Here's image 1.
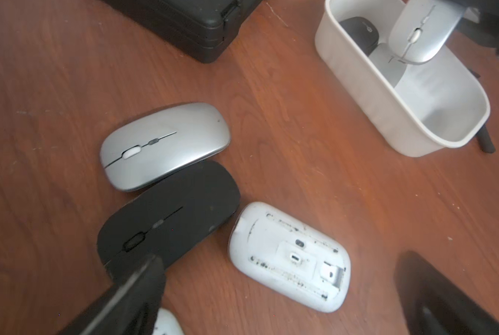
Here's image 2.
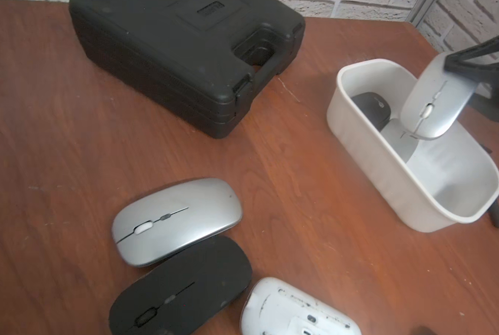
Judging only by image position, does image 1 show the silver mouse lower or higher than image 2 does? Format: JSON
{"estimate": "higher"}
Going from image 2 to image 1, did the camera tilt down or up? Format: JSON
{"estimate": "down"}
